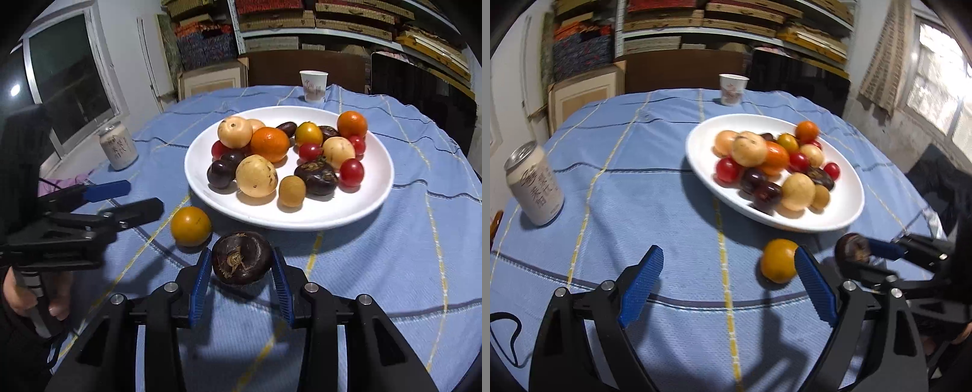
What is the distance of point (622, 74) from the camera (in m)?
0.859

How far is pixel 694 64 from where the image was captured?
3.271 ft

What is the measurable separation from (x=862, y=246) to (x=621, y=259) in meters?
0.217

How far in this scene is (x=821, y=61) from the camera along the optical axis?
1.133m

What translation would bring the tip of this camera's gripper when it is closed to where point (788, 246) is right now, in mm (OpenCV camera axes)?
(49, 4, 10)

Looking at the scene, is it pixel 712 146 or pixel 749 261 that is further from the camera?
pixel 712 146

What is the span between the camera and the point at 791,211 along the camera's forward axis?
200 mm

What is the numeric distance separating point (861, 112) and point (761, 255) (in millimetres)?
1815

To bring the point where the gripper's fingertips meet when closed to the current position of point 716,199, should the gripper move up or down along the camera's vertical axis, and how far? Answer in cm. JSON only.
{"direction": "up", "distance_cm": 3.4}

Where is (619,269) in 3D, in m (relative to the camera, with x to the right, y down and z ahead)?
(-0.093, 0.060, 0.131)

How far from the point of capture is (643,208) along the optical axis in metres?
0.186

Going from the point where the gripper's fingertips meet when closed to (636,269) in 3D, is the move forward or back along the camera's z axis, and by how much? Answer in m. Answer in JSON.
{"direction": "back", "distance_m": 0.046}

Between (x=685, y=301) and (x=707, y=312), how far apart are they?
0.019 m

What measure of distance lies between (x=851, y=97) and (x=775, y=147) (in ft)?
5.904

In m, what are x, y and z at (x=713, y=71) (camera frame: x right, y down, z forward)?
(-0.098, -0.877, 1.056)

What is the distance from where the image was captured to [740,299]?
0.136 meters

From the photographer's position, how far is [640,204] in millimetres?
189

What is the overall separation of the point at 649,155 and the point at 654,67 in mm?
1115

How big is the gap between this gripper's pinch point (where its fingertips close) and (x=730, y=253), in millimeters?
39

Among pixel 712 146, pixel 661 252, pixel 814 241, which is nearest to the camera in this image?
pixel 661 252

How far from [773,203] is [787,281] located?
76 millimetres

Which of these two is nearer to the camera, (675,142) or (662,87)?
(675,142)

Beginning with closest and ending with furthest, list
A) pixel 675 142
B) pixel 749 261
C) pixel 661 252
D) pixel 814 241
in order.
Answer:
pixel 661 252 → pixel 749 261 → pixel 814 241 → pixel 675 142

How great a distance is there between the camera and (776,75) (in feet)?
3.583

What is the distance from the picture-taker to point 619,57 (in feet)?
2.628

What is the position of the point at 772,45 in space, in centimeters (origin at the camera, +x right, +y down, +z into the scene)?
(34.1, -117.1, 103.2)

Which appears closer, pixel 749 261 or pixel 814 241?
pixel 749 261
